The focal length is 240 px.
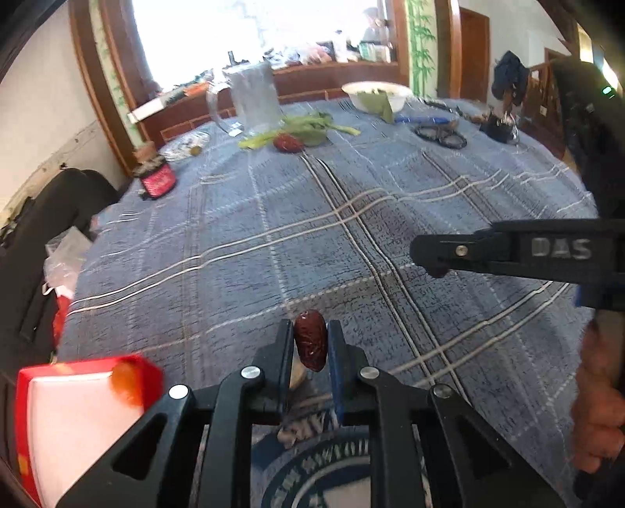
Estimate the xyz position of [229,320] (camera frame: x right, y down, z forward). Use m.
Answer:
(-0.060, 0.042, 0.171)

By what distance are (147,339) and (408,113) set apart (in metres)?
0.569

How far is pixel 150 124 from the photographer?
814mm

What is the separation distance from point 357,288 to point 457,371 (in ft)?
0.308

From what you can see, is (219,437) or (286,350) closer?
(219,437)

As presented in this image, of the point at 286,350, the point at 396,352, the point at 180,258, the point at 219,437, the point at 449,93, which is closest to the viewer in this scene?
the point at 219,437

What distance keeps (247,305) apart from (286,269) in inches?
1.71

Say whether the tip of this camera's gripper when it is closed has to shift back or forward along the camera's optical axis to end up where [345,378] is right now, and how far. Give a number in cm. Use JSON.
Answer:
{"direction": "back", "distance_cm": 5.3}

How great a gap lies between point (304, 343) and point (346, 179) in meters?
0.183

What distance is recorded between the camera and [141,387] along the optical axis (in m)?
0.114

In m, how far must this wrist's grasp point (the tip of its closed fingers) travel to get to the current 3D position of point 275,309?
0.048

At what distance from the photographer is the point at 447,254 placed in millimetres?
113

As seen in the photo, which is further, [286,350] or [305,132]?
[305,132]

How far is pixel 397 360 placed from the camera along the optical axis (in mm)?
137

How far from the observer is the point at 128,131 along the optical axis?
0.928 metres

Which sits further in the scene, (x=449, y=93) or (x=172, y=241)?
(x=449, y=93)

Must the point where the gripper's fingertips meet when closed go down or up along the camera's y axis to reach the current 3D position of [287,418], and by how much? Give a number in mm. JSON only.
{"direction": "down", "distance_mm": 58}

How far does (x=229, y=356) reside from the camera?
152 millimetres

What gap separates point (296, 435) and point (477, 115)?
0.690 m

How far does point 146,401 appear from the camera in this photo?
112 mm

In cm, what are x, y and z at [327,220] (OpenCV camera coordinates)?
(1.7, -4.1, 22.5)

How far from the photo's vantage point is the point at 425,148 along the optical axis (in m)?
0.273

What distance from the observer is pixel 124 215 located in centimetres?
30.0

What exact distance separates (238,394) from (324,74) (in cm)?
97.5

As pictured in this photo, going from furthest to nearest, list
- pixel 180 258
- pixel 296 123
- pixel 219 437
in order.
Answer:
pixel 296 123, pixel 180 258, pixel 219 437

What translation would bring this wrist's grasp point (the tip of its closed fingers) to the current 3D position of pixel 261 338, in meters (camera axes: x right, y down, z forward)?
(-0.033, 0.016, 0.028)

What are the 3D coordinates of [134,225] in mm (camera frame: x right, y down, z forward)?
(-255, -56, 280)
